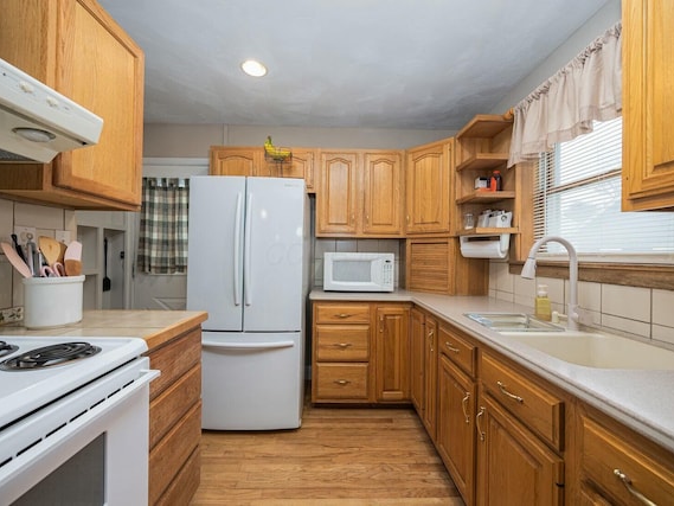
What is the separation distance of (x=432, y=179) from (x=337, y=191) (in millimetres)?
817

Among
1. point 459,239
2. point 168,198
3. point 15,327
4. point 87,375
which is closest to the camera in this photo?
point 87,375

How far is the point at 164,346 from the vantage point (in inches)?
46.8

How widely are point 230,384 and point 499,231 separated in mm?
2087

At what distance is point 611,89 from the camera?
1.30m

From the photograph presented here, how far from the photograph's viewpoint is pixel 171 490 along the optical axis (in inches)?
49.3

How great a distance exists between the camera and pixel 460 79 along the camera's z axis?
2210mm

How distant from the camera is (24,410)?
580mm

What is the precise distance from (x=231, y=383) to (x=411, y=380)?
51.8 inches

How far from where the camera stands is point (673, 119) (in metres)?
0.80

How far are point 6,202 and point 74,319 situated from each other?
0.52 meters

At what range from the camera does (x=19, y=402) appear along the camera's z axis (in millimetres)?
580

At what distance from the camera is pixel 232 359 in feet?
7.07

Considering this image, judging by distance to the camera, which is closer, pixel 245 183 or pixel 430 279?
pixel 245 183

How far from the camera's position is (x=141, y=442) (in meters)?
0.95

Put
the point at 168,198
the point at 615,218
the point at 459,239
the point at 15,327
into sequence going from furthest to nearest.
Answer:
the point at 168,198 > the point at 459,239 > the point at 615,218 > the point at 15,327

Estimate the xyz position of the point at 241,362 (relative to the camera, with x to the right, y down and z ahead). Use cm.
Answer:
(-66, 75, 216)

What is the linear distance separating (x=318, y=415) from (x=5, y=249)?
6.72ft

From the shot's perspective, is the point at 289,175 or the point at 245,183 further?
the point at 289,175

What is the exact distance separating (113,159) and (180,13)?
963mm

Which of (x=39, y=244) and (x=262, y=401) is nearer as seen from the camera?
(x=39, y=244)

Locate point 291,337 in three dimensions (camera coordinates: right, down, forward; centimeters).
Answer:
(-31, 58, 219)

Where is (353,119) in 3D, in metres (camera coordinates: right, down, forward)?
(0.15, -1.23, 2.87)
